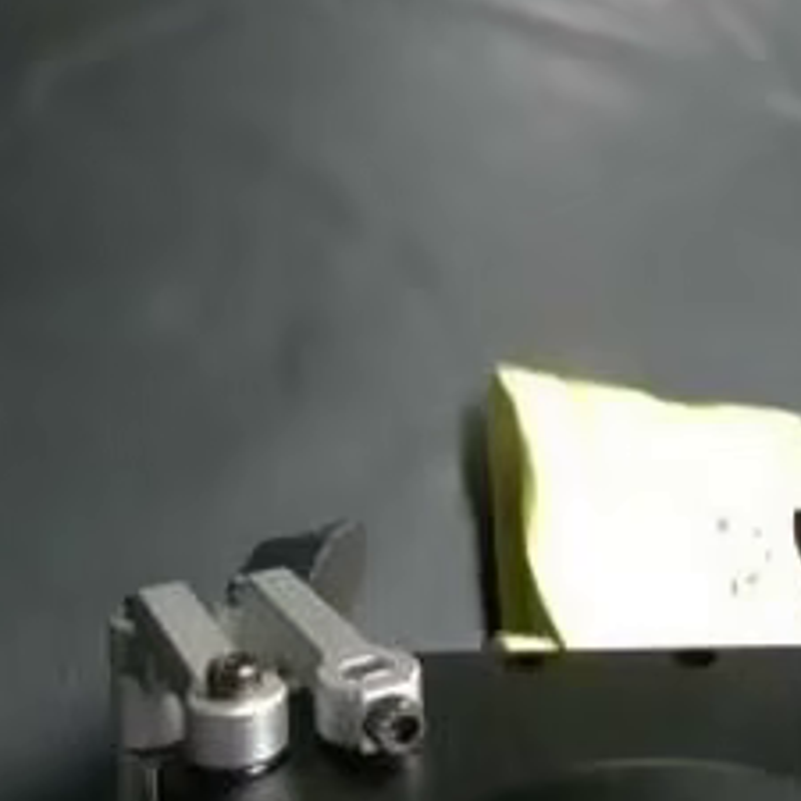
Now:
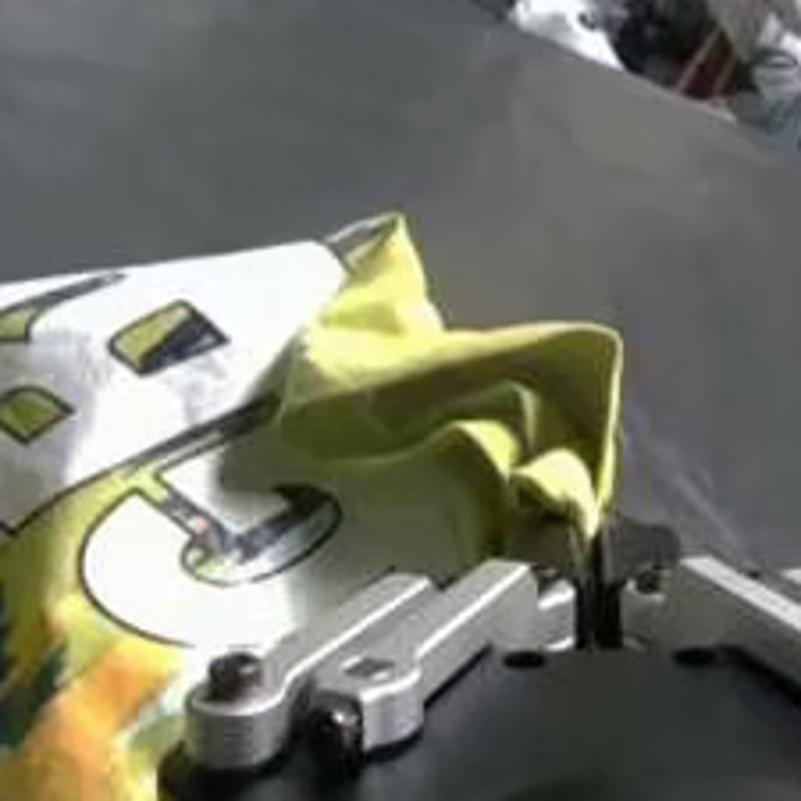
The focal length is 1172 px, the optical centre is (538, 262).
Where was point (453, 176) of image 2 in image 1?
out of view
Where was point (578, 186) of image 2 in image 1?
out of view
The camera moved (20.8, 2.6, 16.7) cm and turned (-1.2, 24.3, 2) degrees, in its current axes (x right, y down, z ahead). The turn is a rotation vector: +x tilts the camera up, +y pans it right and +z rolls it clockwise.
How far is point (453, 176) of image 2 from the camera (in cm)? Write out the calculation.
Same point in image 1: out of view, so can't triangulate
Depth by eye ≈ 54.5 cm
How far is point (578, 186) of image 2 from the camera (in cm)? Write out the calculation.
Same point in image 1: out of view, so can't triangulate
Depth by eye ≈ 61.6 cm
